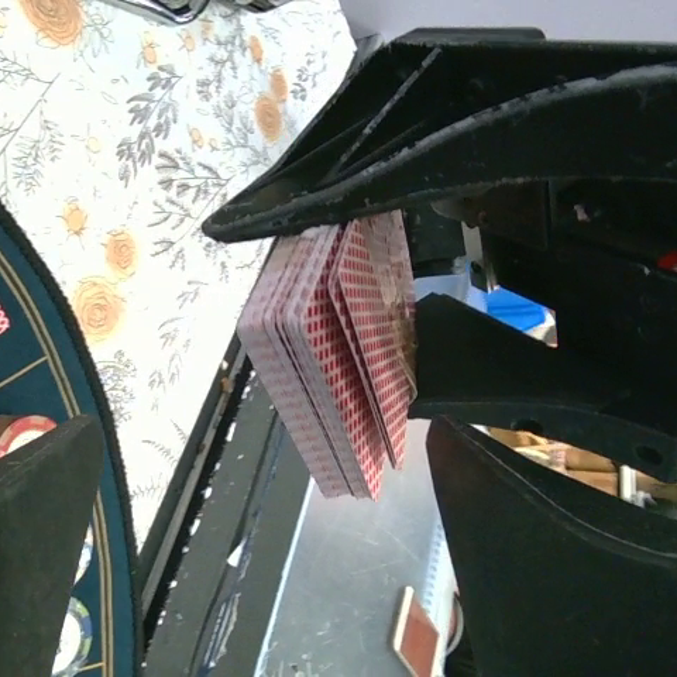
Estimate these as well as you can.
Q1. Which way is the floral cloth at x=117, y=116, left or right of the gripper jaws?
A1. Left

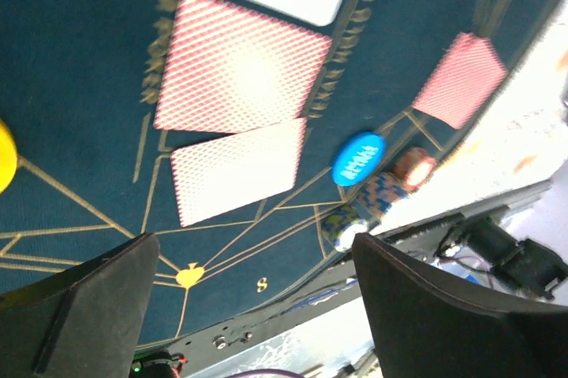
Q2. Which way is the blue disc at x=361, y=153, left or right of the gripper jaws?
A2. Right

